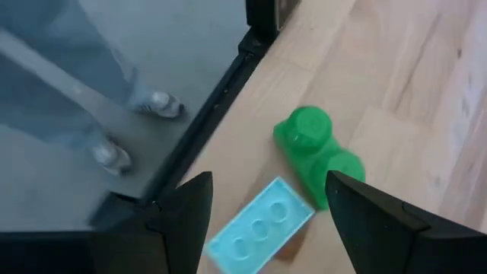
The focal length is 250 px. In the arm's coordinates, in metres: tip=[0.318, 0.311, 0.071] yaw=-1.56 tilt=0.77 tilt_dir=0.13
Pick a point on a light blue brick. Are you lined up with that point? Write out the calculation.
Light blue brick: at (259, 227)
Where the gripper would land if lowered vertically: (270, 199)
Gap right in the picture: about -0.007 m
Gap up in the picture: about -0.017 m
Picture right, in the arm's axes = (cos(yaw), sin(yaw)) = (cos(-1.56), sin(-1.56)) = (0.011, -1.000)
Picture up, in the arm's axes = (-sin(yaw), cos(yaw)) = (1.000, 0.011)
Move = gap right * picture right + gap up * picture up = -0.007 * (0.011, -1.000) + (-0.017) * (1.000, 0.011) = (-0.017, 0.007) m
New position = tip + move = (0.318, 0.311) + (-0.017, 0.007) = (0.301, 0.318) m
Distance to move = sqrt((-0.017)^2 + 0.007^2) = 0.018 m
Lined up (within 0.02 m)? 0.018 < 0.02, so yes
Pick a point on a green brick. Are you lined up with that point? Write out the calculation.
Green brick: at (316, 152)
Where the gripper would land if lowered vertically: (270, 199)
Gap right in the picture: about 0.028 m
Gap up in the picture: about 0.024 m
Picture right, in the arm's axes = (cos(yaw), sin(yaw)) = (cos(-1.56), sin(-1.56)) = (0.011, -1.000)
Picture up, in the arm's axes = (-sin(yaw), cos(yaw)) = (1.000, 0.011)
Move = gap right * picture right + gap up * picture up = 0.028 * (0.011, -1.000) + 0.024 * (1.000, 0.011) = (0.024, -0.028) m
New position = tip + move = (0.318, 0.311) + (0.024, -0.028) = (0.342, 0.283) m
Distance to move = sqrt(0.024^2 + (-0.028)^2) = 0.037 m
Lined up (within 0.02 m)? 0.037 >= 0.02, so no
